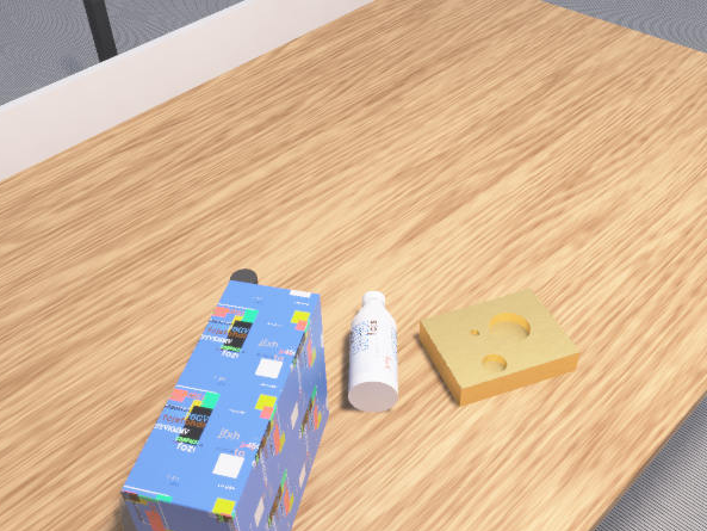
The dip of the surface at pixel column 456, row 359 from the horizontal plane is 0 degrees.
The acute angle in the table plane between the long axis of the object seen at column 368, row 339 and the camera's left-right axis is 89 degrees.
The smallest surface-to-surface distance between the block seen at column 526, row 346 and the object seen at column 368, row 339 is 30 mm.
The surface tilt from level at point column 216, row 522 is 90 degrees.
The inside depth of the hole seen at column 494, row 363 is 13 mm.
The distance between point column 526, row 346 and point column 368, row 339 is 186 mm.
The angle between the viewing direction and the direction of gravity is 48 degrees.
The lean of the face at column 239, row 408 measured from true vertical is 90 degrees.
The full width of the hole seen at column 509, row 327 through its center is 49 mm.
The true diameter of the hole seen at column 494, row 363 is 29 mm.
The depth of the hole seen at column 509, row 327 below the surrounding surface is 15 mm.
